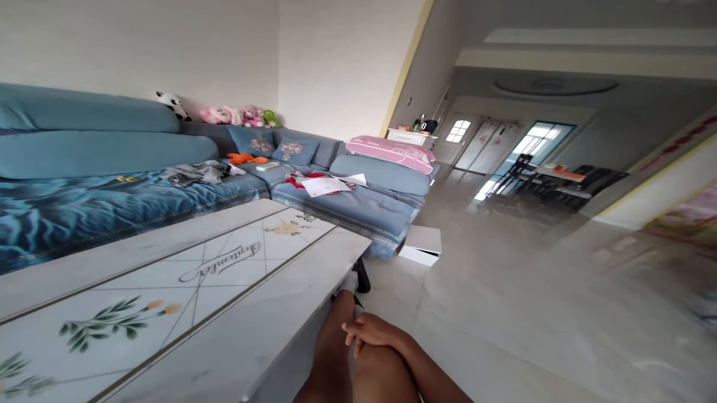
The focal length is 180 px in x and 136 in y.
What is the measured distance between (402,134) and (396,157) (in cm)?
40.8

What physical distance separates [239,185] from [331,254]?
915 mm

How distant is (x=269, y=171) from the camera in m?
1.430

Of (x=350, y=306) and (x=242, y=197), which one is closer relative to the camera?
(x=350, y=306)

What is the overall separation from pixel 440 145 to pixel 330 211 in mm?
7706

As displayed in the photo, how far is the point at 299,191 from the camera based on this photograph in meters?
1.214

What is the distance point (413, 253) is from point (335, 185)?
775 millimetres

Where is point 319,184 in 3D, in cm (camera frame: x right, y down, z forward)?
(-26.2, -15.1, 121.8)

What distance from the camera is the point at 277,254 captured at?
57.4cm

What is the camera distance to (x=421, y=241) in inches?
50.05

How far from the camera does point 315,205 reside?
1161mm

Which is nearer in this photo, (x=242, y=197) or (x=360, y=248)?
(x=360, y=248)

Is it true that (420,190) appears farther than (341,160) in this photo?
No

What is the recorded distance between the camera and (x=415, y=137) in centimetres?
164.7

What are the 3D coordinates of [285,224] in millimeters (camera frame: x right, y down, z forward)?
(-295, 125, 731)

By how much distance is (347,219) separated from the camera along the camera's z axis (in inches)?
43.21

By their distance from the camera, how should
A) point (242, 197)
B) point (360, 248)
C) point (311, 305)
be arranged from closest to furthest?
point (311, 305) < point (360, 248) < point (242, 197)

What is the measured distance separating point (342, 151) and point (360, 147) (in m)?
0.205

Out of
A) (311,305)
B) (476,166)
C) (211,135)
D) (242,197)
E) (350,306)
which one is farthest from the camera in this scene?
(476,166)

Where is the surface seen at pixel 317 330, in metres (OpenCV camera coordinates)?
(-0.143, 0.599, 0.634)

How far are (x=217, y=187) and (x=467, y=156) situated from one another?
6.540 meters

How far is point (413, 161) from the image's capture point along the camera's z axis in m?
1.424

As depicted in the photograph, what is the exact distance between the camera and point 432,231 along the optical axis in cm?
138.0
